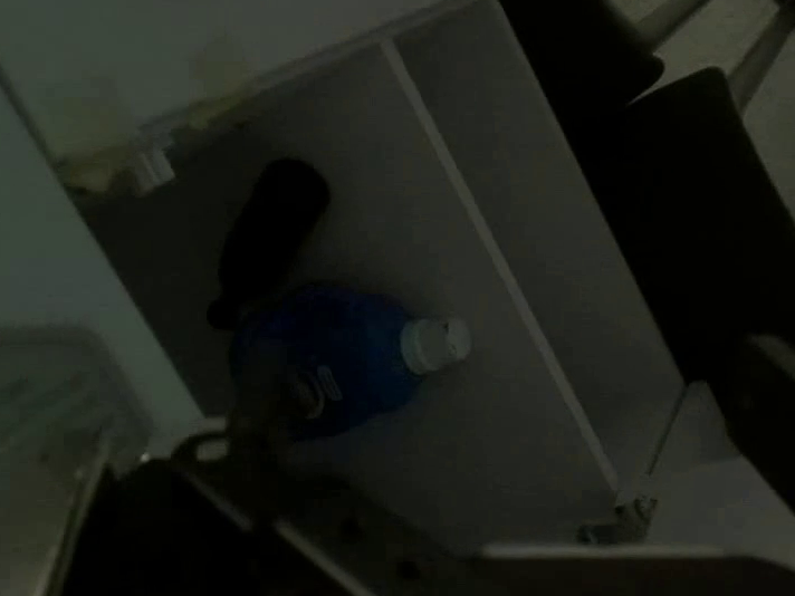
Q: Tell me if the black bottle near (x=270, y=231) is wider than 3 inches.
A: no
Q: How far is the blue bottle near (x=356, y=356) located from the black bottle near (x=270, y=231) in inches? No need to be exact.
A: about 3 inches
